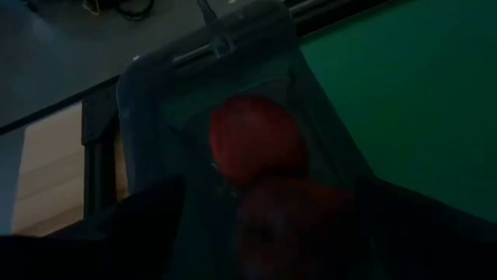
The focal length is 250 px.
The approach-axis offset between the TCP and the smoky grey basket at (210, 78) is 15.3 cm.
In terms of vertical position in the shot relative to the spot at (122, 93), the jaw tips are further down.
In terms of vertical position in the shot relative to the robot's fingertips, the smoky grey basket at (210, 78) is further up.
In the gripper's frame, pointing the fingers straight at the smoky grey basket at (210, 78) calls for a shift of 5.0 cm left and 3.1 cm up.
